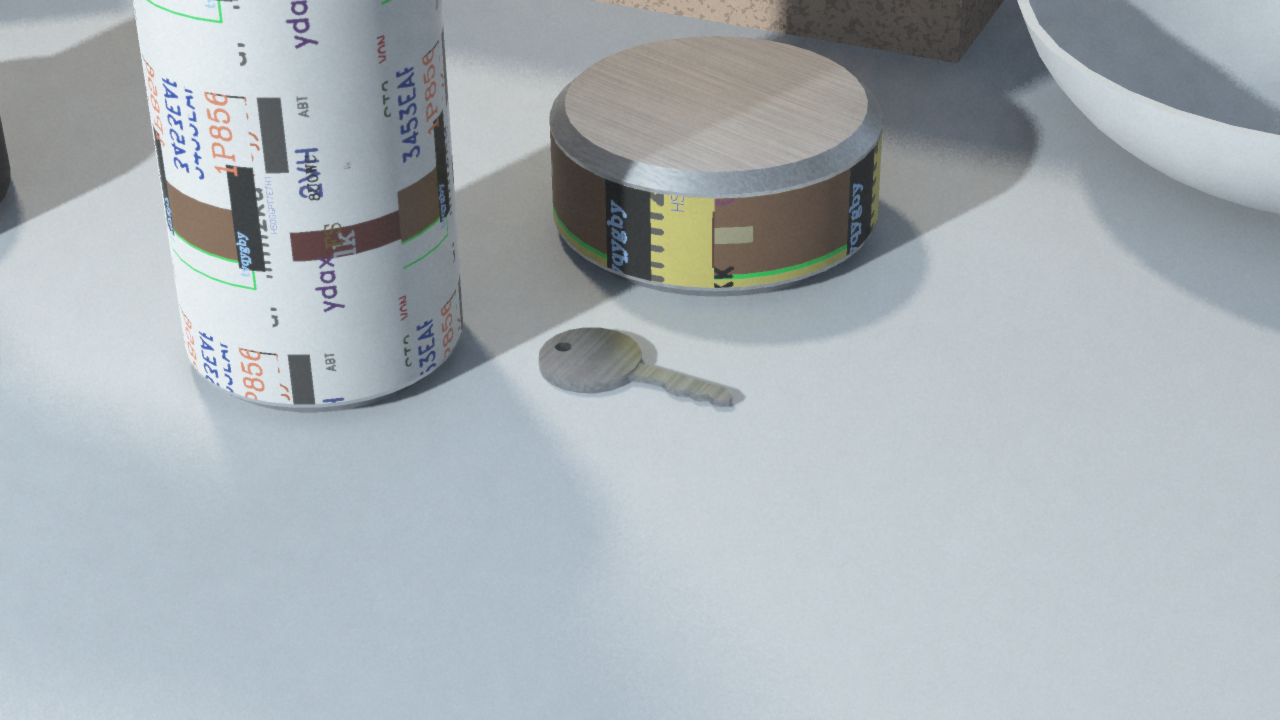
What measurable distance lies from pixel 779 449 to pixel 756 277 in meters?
0.06

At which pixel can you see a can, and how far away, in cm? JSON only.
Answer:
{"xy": [715, 165], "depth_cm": 52.2}

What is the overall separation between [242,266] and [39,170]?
15.0 cm

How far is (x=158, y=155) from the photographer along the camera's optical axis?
479 millimetres

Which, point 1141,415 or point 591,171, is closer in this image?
point 1141,415

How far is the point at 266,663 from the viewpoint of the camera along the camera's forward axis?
1.395ft

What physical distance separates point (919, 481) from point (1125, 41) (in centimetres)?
20.8

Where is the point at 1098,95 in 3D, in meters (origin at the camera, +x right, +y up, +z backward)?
(0.115, 0.066, -0.543)

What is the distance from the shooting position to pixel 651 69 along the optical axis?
1.858ft

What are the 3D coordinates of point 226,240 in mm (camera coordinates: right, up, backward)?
(-90, 26, -472)

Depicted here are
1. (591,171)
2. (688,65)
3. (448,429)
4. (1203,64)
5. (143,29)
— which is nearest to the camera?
(143,29)

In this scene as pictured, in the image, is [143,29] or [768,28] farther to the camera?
[768,28]

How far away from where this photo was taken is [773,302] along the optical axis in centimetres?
53.5

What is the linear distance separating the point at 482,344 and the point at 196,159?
0.09 metres

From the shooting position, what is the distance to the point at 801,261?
0.53 meters

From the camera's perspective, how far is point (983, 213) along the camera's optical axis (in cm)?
57.2

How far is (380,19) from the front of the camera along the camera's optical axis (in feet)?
1.48

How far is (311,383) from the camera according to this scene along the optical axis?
488 mm
